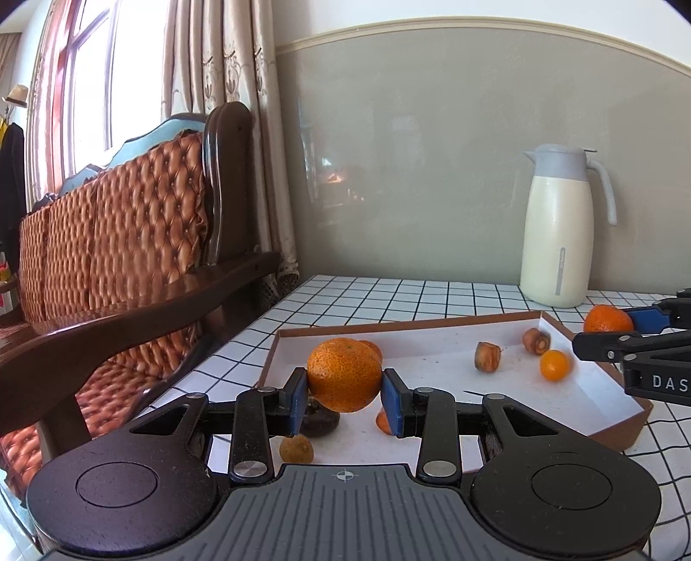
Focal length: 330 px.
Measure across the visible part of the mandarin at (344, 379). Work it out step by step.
True size ≈ 3.6 cm
Opposite edges: (342, 337), (346, 412)
Size in the image = √((346 − 342)² + (412 − 337)²) = 75 px
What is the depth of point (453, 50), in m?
0.491
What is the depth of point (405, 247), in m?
0.677
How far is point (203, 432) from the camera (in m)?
0.081
